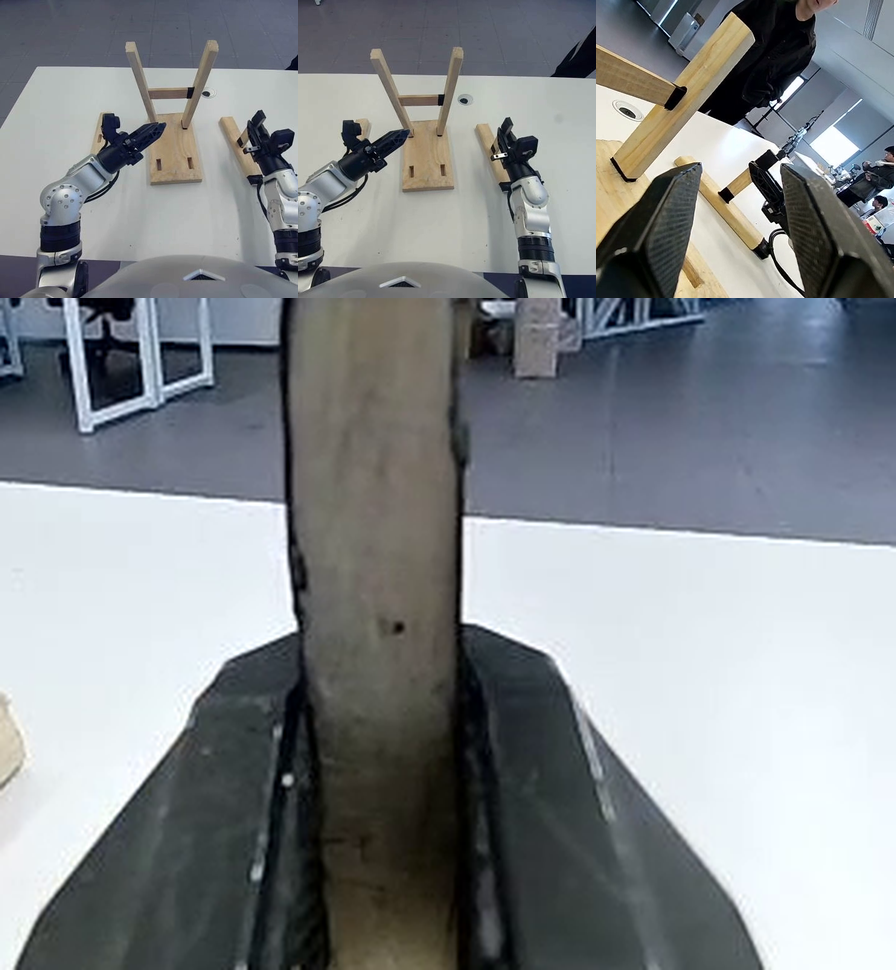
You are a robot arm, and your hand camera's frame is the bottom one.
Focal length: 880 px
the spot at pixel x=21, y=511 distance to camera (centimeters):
41.1
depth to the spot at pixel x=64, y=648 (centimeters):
29.6
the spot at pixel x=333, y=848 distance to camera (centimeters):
7.8
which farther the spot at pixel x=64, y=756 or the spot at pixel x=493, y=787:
spot at pixel x=64, y=756
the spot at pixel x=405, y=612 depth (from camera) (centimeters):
7.1
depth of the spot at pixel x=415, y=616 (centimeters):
7.1
